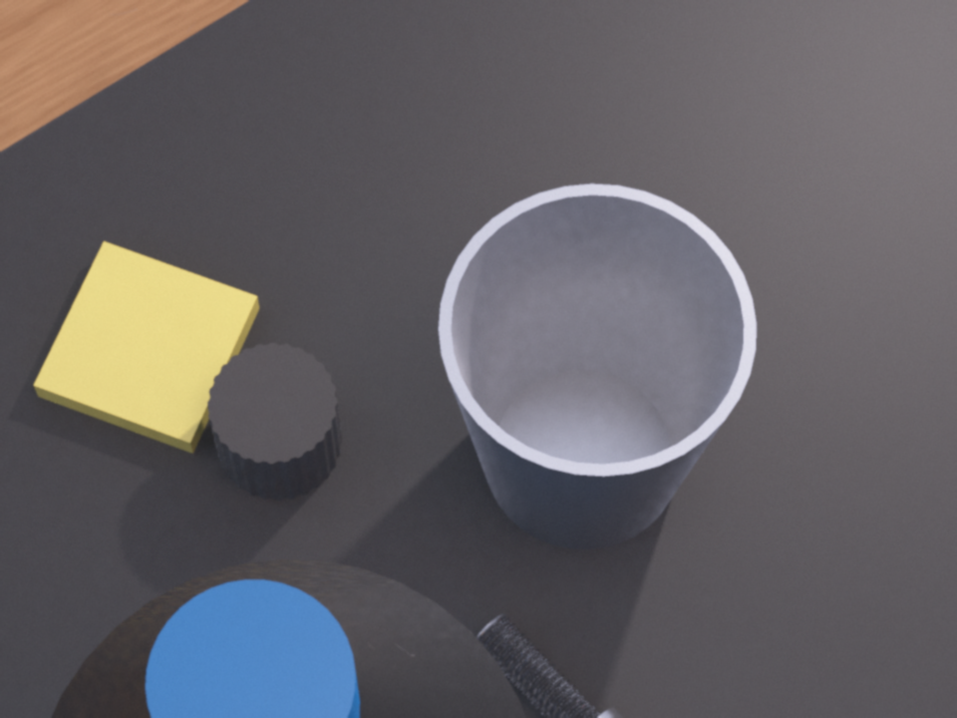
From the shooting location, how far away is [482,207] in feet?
2.44

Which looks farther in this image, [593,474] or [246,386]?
[246,386]

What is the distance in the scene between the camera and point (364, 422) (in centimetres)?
71.7

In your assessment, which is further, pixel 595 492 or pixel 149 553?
pixel 149 553

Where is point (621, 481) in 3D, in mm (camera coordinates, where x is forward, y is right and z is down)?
(622, 35, 30)

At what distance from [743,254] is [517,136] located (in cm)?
7.5

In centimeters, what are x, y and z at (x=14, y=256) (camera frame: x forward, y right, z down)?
(73.6, -13.3, -2.9)

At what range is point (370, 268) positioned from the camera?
73.5 cm

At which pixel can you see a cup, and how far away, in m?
(594, 356), 0.712 m

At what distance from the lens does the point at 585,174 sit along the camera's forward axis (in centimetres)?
74.7

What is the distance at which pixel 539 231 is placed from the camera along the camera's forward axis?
0.65m

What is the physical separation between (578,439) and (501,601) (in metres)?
0.05

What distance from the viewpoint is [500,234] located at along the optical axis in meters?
0.64

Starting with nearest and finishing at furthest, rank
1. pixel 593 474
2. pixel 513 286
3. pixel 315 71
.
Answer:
pixel 593 474 < pixel 513 286 < pixel 315 71

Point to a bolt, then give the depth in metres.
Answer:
(534, 673), 0.674 metres

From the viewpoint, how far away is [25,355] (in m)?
0.72

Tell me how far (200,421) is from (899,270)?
203 mm

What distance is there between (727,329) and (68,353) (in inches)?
7.47

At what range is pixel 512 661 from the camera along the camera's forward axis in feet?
2.22
